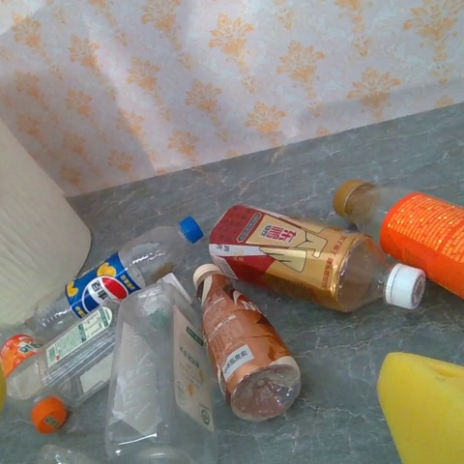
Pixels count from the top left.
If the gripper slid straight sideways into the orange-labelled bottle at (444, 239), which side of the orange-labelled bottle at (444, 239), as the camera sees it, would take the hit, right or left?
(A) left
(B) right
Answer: (A) left
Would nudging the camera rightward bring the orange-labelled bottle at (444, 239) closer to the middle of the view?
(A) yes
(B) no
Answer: (A) yes
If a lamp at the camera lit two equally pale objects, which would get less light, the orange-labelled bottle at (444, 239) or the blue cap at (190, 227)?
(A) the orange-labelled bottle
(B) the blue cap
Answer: (B) the blue cap
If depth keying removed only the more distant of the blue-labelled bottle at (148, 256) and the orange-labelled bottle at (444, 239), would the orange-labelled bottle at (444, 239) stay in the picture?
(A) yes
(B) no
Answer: (A) yes
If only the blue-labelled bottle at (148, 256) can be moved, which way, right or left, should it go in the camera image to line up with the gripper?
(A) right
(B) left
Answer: (A) right
